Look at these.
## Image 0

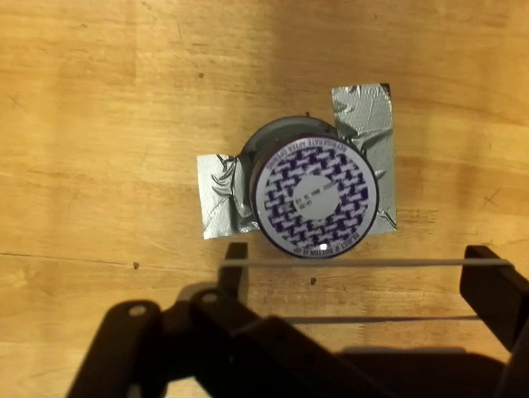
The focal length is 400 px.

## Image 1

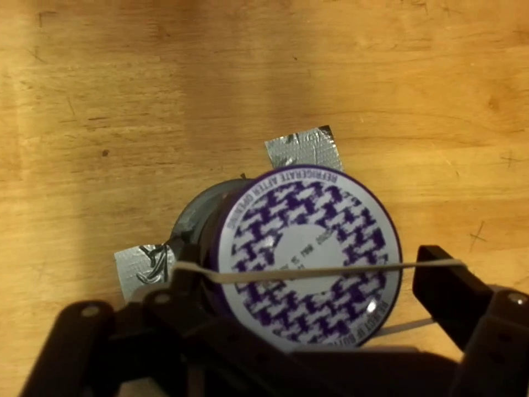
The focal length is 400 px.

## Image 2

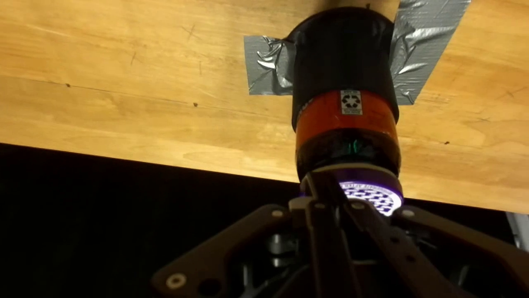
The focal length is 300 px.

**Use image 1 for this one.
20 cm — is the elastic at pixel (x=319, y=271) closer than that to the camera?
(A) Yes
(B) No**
A

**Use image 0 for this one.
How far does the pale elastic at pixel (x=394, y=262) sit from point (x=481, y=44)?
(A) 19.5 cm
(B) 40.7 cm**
A

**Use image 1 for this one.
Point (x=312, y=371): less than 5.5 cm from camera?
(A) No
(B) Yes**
A

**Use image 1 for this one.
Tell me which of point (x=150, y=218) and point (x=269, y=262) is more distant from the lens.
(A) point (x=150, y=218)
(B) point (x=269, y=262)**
A

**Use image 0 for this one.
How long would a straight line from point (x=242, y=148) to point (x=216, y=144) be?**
2.2 cm

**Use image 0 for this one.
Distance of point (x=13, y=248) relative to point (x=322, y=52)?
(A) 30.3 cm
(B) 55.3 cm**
A

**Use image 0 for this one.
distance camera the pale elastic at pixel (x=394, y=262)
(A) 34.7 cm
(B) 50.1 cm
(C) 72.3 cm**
A

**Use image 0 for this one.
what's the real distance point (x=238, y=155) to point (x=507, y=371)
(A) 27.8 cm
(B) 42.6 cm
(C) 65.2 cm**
A

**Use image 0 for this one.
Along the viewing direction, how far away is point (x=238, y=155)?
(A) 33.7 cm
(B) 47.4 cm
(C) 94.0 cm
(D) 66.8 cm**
A

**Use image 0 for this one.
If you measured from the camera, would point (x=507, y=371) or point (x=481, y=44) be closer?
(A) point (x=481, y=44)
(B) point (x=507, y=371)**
B

